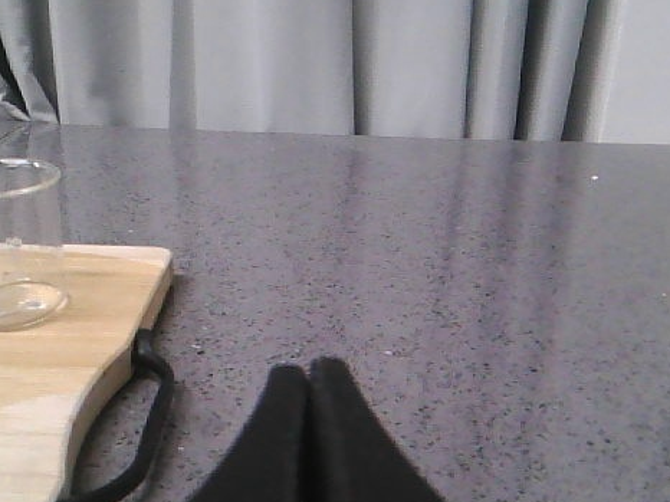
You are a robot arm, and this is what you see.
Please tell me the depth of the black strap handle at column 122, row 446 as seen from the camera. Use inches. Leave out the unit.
10.3
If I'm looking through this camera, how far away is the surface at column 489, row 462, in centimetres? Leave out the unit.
26.8
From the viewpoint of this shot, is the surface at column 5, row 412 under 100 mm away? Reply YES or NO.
NO.
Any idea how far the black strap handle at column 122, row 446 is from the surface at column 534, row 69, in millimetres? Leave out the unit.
577
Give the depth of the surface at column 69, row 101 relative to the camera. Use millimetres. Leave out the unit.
686
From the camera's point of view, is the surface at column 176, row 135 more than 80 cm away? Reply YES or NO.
NO.
